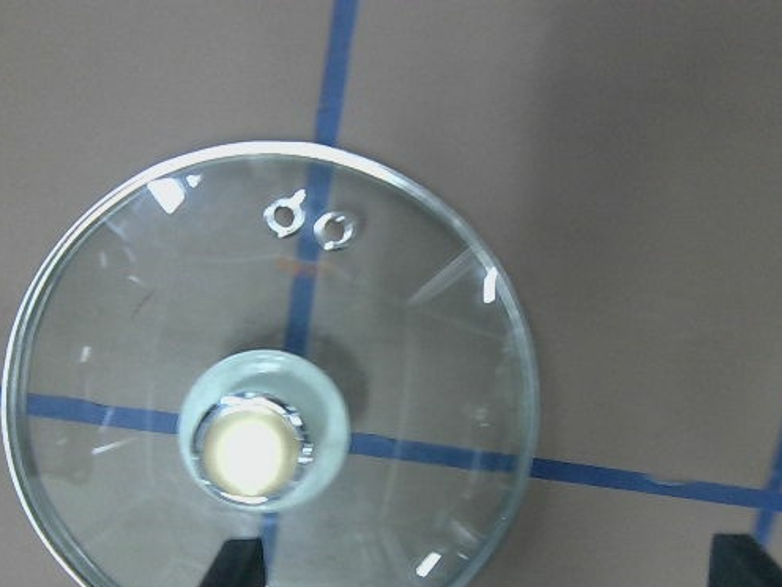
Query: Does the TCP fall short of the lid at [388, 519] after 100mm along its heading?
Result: yes
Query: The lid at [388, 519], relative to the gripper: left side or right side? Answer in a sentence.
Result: Aligning the TCP with the lid at [388, 519] requires a shift to the left.
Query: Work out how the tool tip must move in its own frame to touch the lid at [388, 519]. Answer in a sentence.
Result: In the tool frame, the offset from the fingertips to the lid at [388, 519] is 36mm to the left, 65mm down and 172mm forward.
